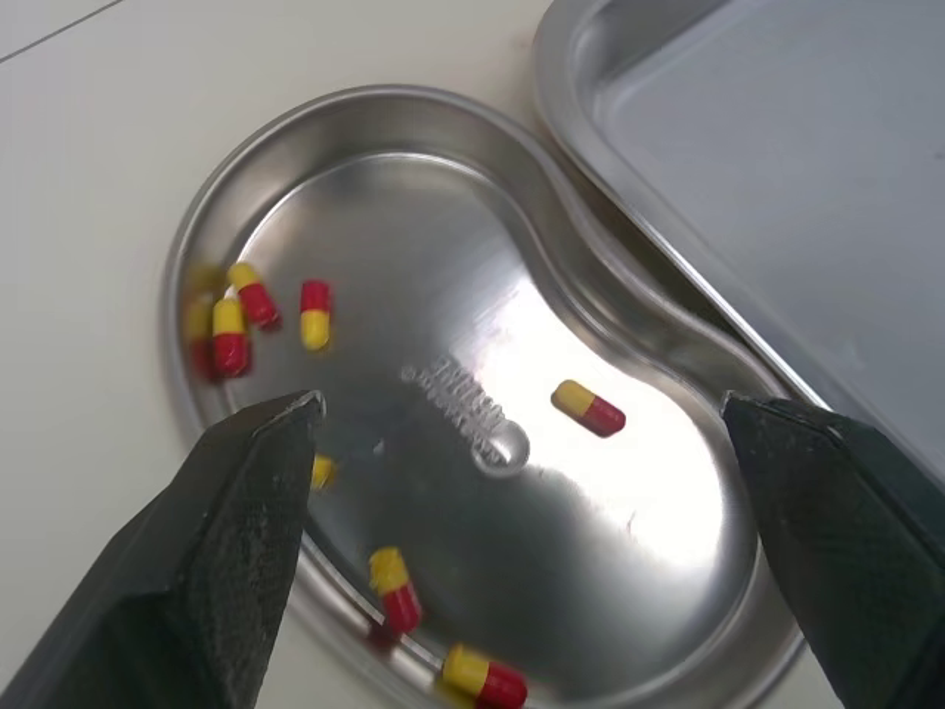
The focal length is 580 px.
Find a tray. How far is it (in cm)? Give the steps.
Location: (595, 562)
Opposite edges: (304, 618), (640, 279)
Apparent span = sqrt((640 - 304)**2 + (618 - 279)**2) = 477 px
Real span ~ 11.4 cm
Distance = focal length * real span / apparent span = 580 * 11.4 / 477 = 13.9 cm
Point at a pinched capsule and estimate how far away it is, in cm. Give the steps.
Location: (392, 584)
Opposite edges: (379, 549), (409, 631)
Apparent span = sqrt((409 - 379)**2 + (631 - 549)**2) = 87 px
Real span ~ 2.0 cm
Distance = focal length * real span / apparent span = 580 * 2.0 / 87 = 13.3 cm
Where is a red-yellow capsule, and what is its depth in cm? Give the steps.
Location: (582, 405)
Opposite edges: (558, 389), (620, 430)
Apparent span = sqrt((620 - 558)**2 + (430 - 389)**2) = 74 px
Real span ~ 1.9 cm
Distance = focal length * real span / apparent span = 580 * 1.9 / 74 = 14.9 cm
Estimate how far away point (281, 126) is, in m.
0.15
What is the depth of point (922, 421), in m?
0.17
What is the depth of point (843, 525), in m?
0.07
